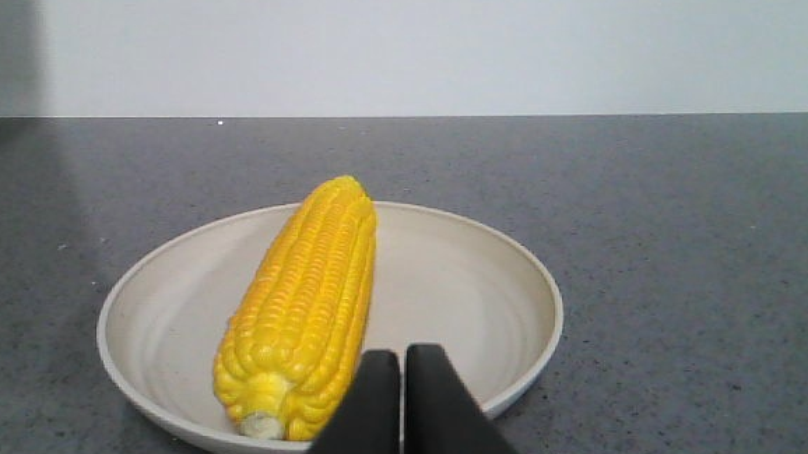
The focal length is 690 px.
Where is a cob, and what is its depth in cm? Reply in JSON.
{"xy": [292, 340], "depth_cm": 23.4}
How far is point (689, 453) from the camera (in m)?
0.24
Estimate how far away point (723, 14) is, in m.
0.62
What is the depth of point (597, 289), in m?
0.34
